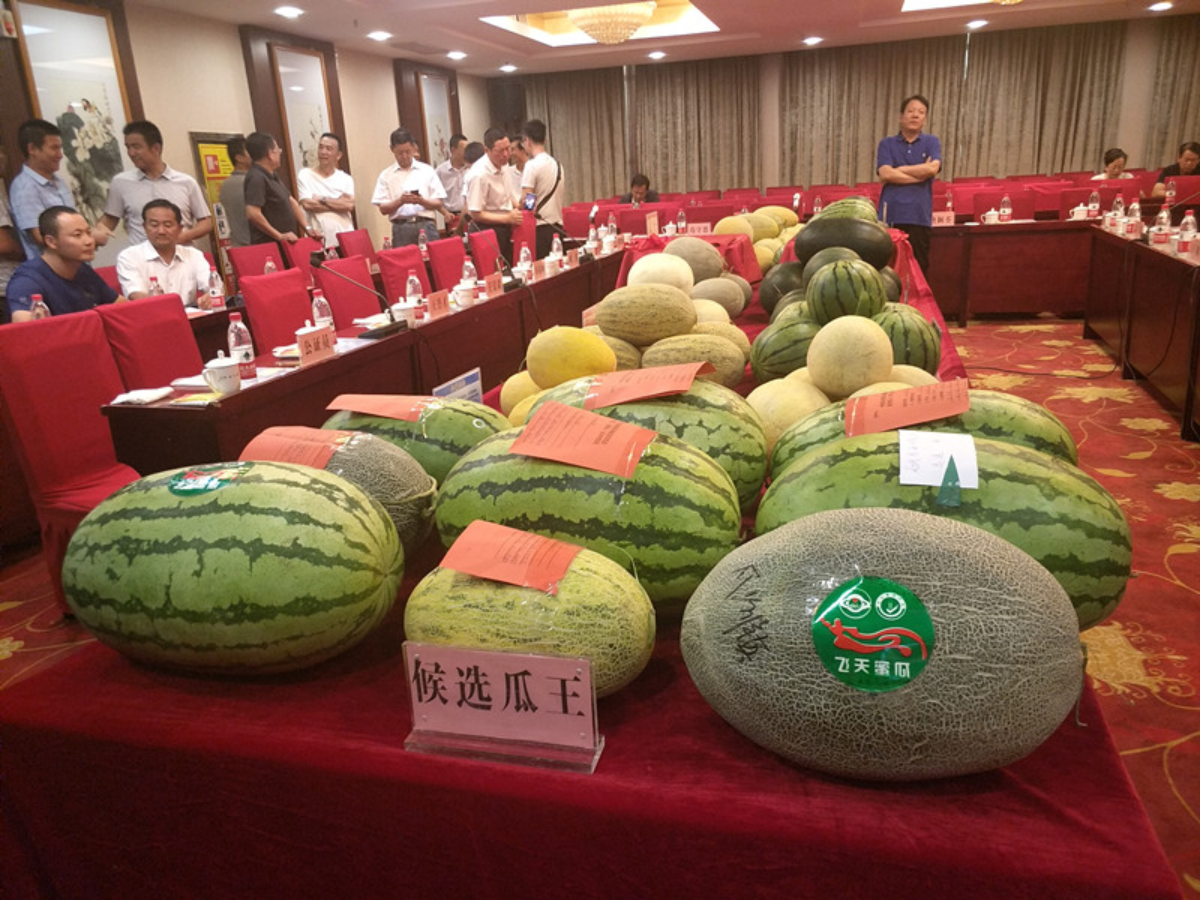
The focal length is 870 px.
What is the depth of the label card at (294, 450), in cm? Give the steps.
Edge pixels: (238, 458), (351, 433)
True size ≈ 16.8 cm
Size in pixels = √((351 - 238)² + (458 - 433)²) = 116 px
Distance from the camera = focal length × true size / size in pixels = 870 × 16.8 / 116 = 126.0 cm
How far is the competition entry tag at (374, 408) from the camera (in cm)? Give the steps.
Edge pixels: (328, 404), (424, 409)
True size ≈ 15.1 cm
Size in pixels = √((424 - 328)² + (409 - 404)²) = 96 px
Distance from the camera = focal length × true size / size in pixels = 870 × 15.1 / 96 = 136.8 cm
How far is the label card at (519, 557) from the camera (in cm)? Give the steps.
Edge pixels: (453, 542), (567, 572)
True size ≈ 11.9 cm
Size in pixels = √((567 - 453)² + (572 - 542)²) = 118 px
Distance from the camera = focal length × true size / size in pixels = 870 × 11.9 / 118 = 87.7 cm
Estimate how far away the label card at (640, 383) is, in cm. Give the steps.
Edge pixels: (586, 393), (712, 370)
True size ≈ 17.8 cm
Size in pixels = √((712 - 586)² + (393 - 370)²) = 128 px
Distance from the camera = focal length × true size / size in pixels = 870 × 17.8 / 128 = 121.0 cm
